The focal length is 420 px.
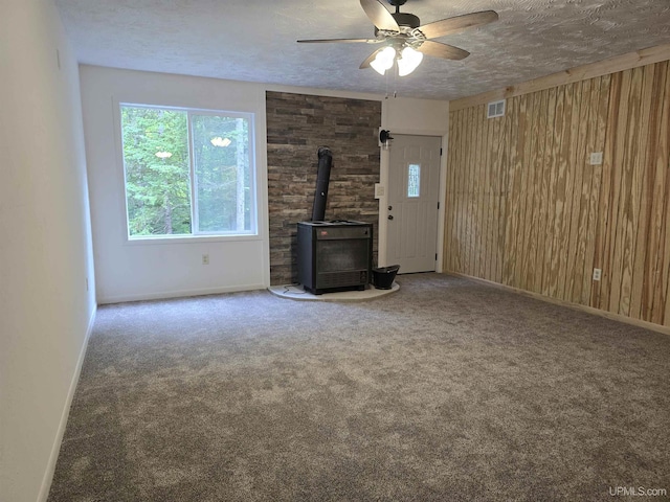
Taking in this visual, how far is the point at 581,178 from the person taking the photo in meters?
4.30

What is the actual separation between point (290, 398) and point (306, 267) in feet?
8.28

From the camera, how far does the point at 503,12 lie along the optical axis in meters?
2.84

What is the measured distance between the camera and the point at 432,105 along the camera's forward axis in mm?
5887

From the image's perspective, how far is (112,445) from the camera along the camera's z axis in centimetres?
203

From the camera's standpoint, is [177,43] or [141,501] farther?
[177,43]

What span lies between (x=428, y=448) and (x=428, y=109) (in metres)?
4.91

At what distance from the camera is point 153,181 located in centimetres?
464

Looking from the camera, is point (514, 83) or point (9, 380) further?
point (514, 83)

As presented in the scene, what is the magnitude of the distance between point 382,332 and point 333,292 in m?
1.33

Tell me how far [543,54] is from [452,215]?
8.54 ft

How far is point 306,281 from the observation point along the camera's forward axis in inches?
194

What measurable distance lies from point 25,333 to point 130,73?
3.62 meters

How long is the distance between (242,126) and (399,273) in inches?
114

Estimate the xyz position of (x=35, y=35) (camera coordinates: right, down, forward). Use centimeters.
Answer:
(-153, -111, 217)

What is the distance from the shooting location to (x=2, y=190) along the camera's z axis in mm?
1415

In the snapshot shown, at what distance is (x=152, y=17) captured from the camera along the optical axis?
9.78ft

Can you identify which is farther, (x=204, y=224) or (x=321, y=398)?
(x=204, y=224)

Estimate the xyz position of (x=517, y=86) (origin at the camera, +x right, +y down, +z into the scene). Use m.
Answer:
(2.11, -1.90, 4.89)

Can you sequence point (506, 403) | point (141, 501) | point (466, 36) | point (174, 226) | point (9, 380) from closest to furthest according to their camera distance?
point (9, 380), point (141, 501), point (506, 403), point (466, 36), point (174, 226)

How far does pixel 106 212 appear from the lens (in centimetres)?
442

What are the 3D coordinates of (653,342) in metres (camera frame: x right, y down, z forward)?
(2.58, 0.74, 3.43)

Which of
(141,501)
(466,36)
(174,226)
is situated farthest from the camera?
(174,226)
